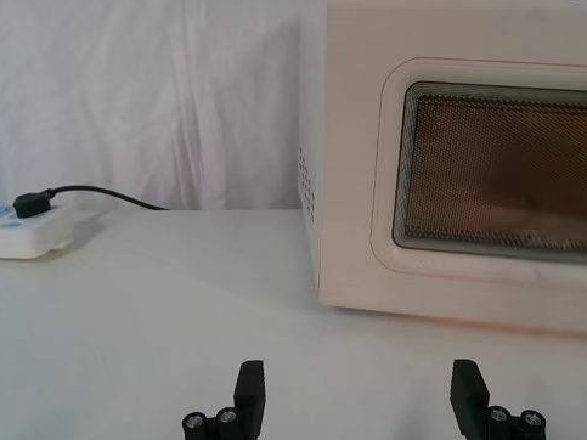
farther from camera (the spot at <129, 283> vs the spot at <7, 94>): the spot at <7, 94>
farther of the spot at <367, 315> and the spot at <581, 187>: the spot at <367, 315>
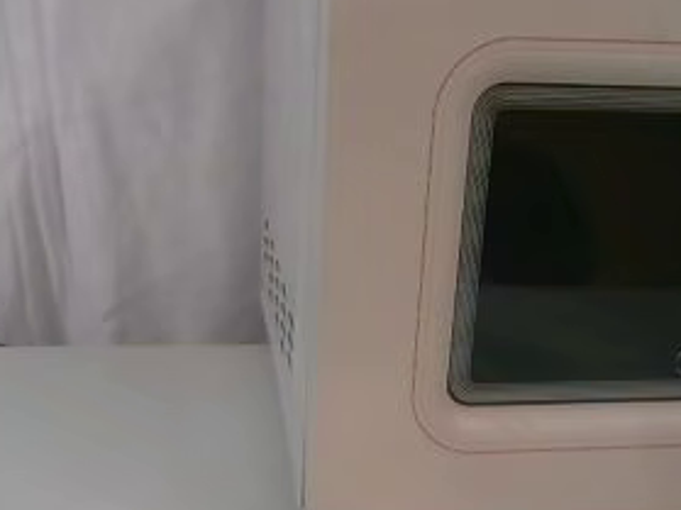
farther from camera (the spot at <247, 242> vs the spot at <372, 120>): the spot at <247, 242>
